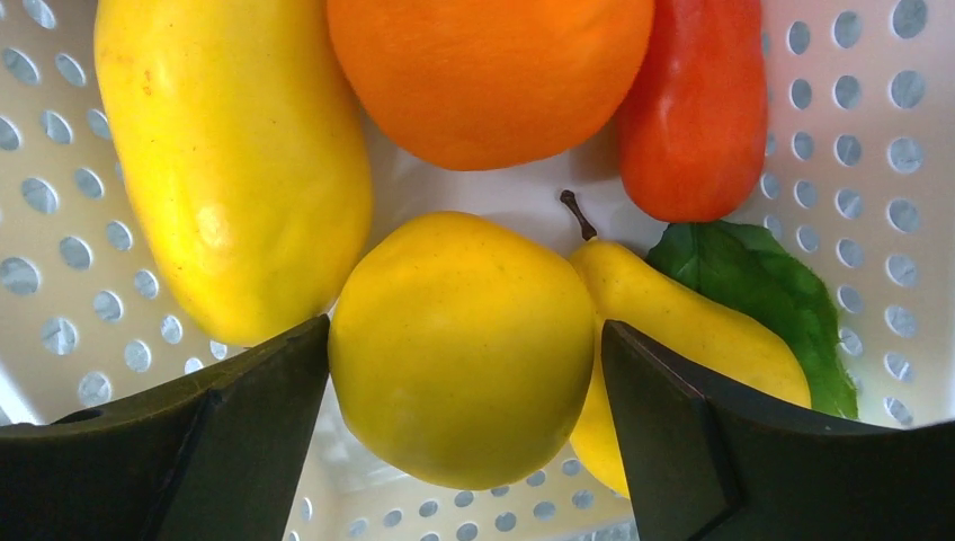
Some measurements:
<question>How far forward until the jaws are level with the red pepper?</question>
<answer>Roughly 3.9 centimetres ahead of the tips.</answer>
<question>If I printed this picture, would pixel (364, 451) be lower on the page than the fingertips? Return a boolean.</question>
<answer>True.</answer>
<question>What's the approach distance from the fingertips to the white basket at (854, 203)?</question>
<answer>1.5 centimetres ahead.</answer>
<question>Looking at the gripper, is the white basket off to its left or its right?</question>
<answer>It's right for the white basket.</answer>
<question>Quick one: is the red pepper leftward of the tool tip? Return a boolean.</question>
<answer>false</answer>
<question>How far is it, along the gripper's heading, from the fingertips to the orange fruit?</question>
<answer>Approximately 1.3 centimetres.</answer>
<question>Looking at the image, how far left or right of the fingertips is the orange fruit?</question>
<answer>0.7 centimetres to the right to line up with the orange fruit.</answer>
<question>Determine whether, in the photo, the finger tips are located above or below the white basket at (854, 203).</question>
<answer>The finger tips appear below the white basket at (854, 203) in the photo.</answer>
